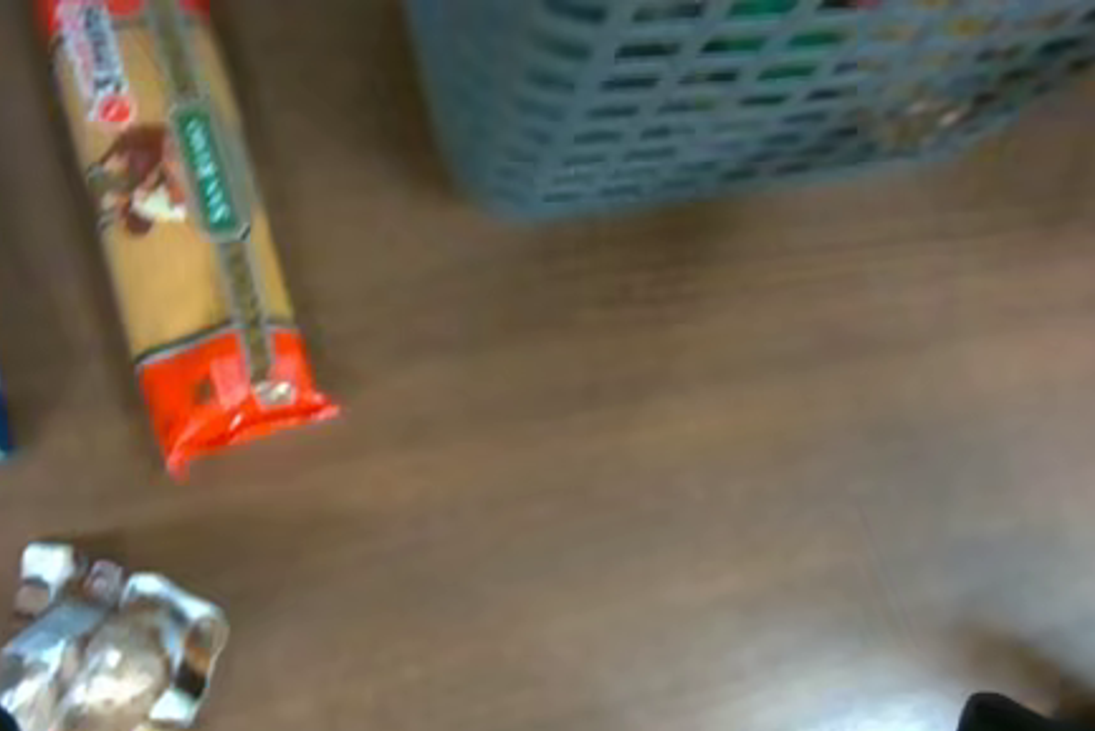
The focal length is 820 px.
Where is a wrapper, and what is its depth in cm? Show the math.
Position in the image: (142, 84)
Edges: (101, 240), (255, 190)
Apparent size = sqrt((255 - 101)^2 + (240 - 190)^2) = 162 px
True size: about 8.1 cm
Depth = focal length * true size / apparent size = 820 * 8.1 / 162 = 41.0 cm
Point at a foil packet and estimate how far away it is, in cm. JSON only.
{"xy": [97, 679], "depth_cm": 34.6}
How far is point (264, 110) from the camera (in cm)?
46.9
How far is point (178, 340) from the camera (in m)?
0.40
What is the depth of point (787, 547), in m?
0.48
